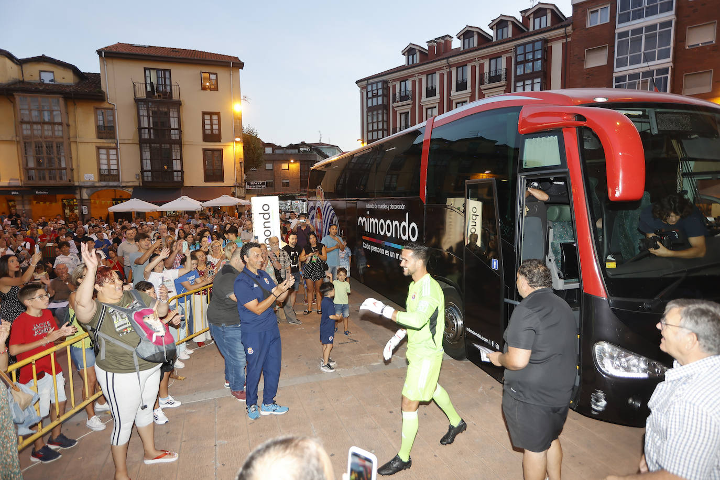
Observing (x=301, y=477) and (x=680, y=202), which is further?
(x=680, y=202)

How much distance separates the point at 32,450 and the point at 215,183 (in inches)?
1309

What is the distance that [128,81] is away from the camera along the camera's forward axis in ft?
107

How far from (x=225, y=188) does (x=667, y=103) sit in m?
34.8

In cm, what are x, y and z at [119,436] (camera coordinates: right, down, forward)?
(-223, 182, 369)

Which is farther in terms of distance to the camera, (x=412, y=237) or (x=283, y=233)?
(x=283, y=233)

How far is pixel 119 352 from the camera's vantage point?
11.9 feet

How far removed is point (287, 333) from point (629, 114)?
22.5 feet

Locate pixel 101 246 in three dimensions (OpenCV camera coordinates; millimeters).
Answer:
(-7518, 190, 11555)

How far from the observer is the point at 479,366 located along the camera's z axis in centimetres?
623

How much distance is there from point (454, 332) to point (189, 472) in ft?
13.8

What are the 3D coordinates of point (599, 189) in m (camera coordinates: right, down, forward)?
(2.51, -0.53, 4.17)

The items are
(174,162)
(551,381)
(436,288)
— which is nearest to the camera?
(551,381)

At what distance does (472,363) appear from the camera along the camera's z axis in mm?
6672

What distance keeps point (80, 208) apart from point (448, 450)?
37577 millimetres

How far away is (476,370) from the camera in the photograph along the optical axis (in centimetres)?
636

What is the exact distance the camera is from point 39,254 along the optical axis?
6.91 m

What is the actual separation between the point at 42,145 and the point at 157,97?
9.51m

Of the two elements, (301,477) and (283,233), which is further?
(283,233)

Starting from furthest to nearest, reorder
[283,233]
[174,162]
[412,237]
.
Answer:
1. [174,162]
2. [283,233]
3. [412,237]

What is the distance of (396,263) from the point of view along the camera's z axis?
904 cm

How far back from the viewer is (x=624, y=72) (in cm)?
2736

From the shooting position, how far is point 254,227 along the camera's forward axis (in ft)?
22.6
